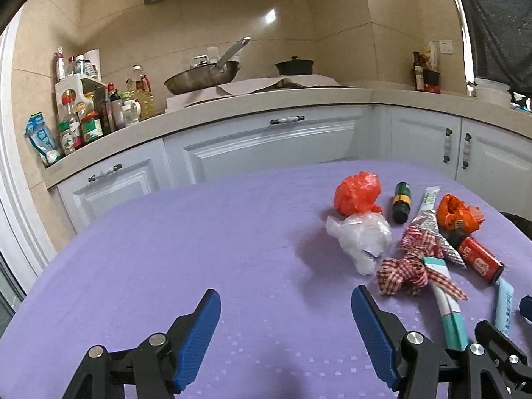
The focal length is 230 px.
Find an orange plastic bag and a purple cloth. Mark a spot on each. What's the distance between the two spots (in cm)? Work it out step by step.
Orange plastic bag: pixel (356, 193), depth ≈ 20.3 cm
Purple cloth: pixel (287, 391), depth ≈ 11.4 cm
Difference in the image plane ≈ 14.5 cm
Depth difference = 20.3 − 11.4 = 8.9 cm
Total distance = √(difference in the image plane² + depth difference²) = √(14.5² + 8.9²) = 17.0 cm
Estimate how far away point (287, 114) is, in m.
0.682
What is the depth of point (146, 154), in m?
0.544
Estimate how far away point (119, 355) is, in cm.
6.4
